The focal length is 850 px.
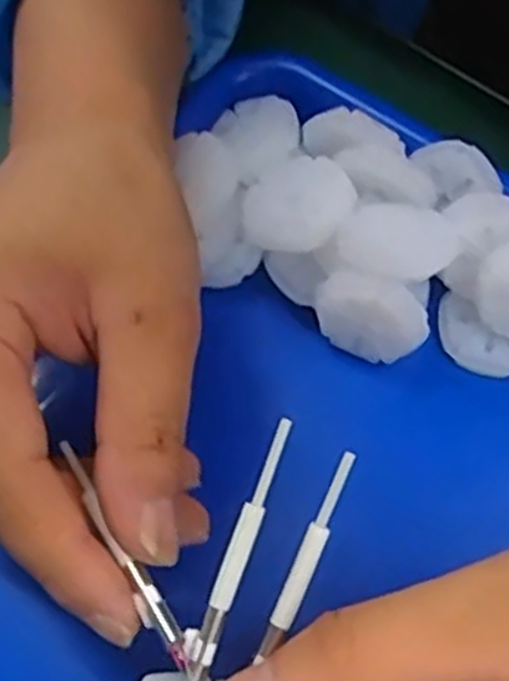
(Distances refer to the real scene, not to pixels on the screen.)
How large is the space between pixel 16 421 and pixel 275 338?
0.439ft

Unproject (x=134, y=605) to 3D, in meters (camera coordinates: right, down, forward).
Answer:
(-0.028, 0.061, 0.191)

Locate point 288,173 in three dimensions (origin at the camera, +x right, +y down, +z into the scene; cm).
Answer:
(1.2, -5.8, 30.4)

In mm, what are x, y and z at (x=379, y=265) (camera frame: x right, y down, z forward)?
(39, -23, 267)

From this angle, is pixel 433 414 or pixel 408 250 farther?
pixel 433 414

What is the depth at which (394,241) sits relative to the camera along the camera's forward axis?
27.2cm

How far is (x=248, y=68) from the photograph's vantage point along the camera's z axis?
1.089 feet

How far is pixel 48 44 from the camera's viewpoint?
286mm

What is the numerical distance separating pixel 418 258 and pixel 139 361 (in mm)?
104

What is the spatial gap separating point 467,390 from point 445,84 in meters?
0.146

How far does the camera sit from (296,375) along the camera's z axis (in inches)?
12.06

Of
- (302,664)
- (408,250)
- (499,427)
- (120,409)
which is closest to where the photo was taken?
(302,664)

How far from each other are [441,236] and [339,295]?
0.123 ft

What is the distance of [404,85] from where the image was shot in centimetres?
37.4

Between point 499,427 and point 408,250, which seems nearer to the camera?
point 408,250

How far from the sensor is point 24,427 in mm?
190

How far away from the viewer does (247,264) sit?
308 millimetres

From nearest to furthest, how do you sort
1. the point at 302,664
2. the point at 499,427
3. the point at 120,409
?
the point at 302,664 → the point at 120,409 → the point at 499,427

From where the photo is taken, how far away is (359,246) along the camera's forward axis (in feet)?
0.891

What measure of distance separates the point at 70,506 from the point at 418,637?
0.267 ft

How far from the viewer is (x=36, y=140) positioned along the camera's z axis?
24.3 cm

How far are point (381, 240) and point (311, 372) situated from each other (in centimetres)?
5.9

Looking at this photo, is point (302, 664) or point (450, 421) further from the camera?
point (450, 421)
